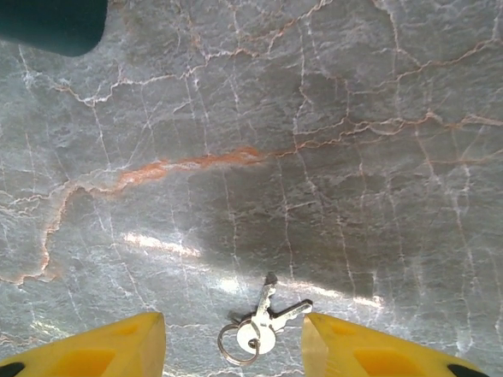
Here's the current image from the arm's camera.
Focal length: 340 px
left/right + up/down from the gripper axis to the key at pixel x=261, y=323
right: 0.4 inches, down: 0.8 inches
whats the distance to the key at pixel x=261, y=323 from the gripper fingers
1.2 inches
